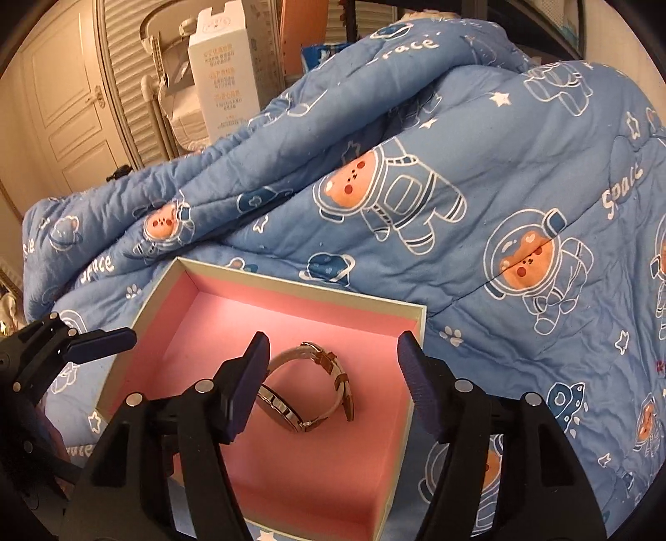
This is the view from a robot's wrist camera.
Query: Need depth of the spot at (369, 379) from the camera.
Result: 6.7 in
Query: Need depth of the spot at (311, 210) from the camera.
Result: 8.0 in
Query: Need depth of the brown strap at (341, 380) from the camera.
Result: 6.1 in
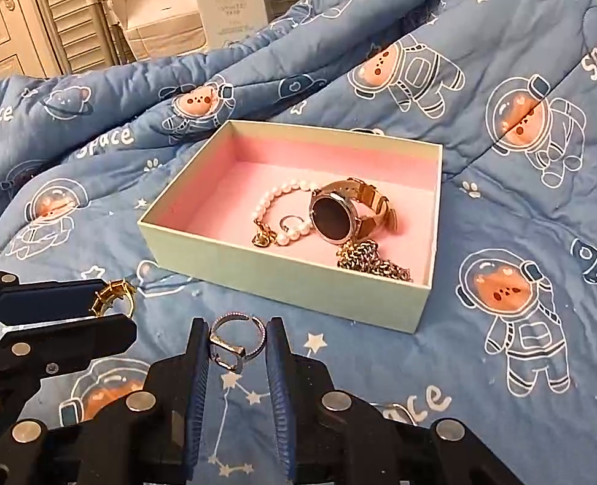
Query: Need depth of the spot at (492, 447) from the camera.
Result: 6.7 in
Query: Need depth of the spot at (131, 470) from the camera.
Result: 2.3 in
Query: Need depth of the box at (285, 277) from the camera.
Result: 9.1 in
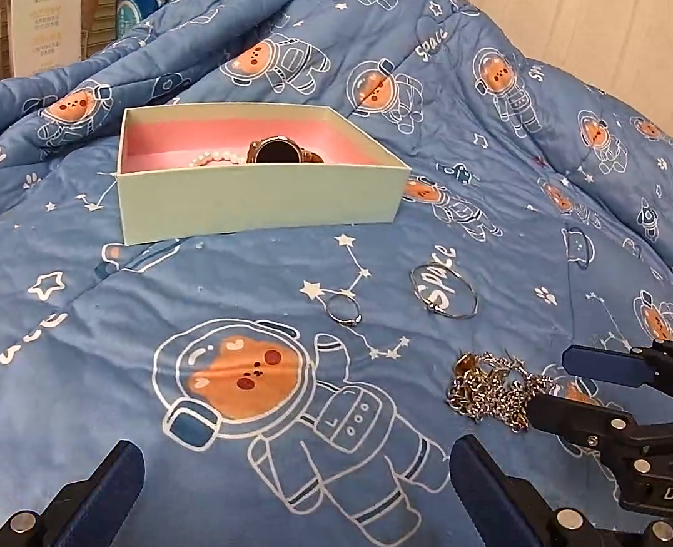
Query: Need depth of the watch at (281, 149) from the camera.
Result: 11.6 in
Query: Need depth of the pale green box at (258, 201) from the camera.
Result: 9.3 in
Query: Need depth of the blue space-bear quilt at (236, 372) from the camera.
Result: 6.1 in
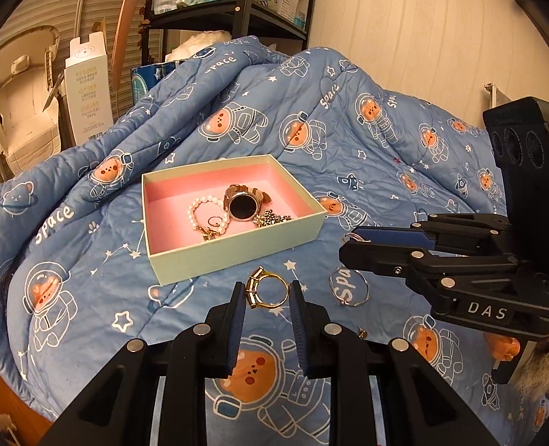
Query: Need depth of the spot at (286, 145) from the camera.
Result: 15.7 in
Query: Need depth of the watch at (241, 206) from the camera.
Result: 11.1 in
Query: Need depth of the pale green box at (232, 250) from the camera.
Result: 8.6 in
